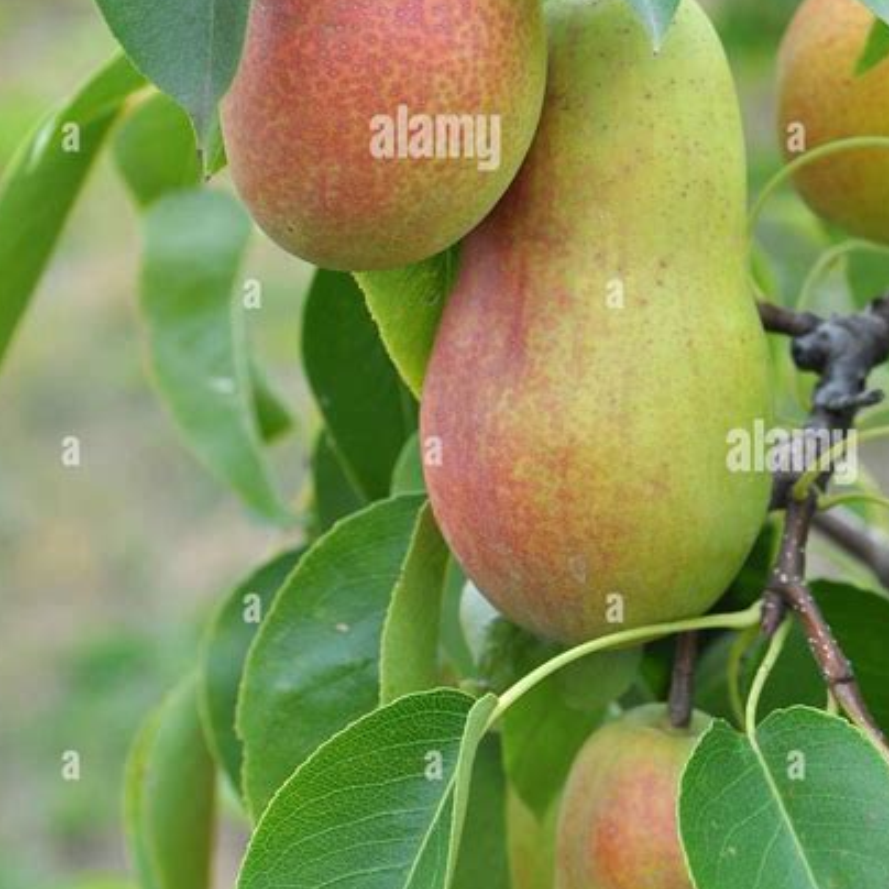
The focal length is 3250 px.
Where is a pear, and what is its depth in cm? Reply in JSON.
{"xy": [606, 344], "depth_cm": 58.4}
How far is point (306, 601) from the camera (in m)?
0.651
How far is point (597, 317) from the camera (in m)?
0.587
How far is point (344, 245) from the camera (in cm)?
56.1
